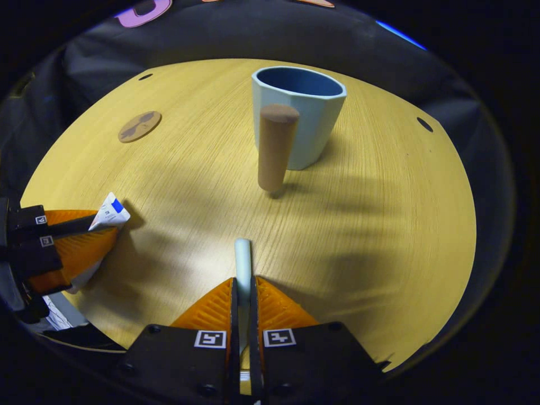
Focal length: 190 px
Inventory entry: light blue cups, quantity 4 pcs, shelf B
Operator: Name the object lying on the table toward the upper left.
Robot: A round brown disc, like a coaster
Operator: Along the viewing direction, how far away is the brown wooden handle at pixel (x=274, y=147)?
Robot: 10.2 cm or so.
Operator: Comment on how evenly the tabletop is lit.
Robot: The lighting is uneven, with a bright glare near the middle of the tabletop and soft shadows around it.
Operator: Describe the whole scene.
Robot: A fisheye view shows a rounded wooden table with a light blue cup that has a brown handle, and a round brown disc lying nearby. A gripper with orange fingers at the bottom holds a slim pale object, and another gripper at the left holds something white and blue. The surroundings are dark.
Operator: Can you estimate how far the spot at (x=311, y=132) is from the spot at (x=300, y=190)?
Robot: They're about 6.7 cm apart.
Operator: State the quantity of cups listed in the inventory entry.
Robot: 4 pcs
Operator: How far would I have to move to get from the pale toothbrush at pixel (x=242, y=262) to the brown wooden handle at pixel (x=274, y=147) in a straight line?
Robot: roughly 9.9 cm
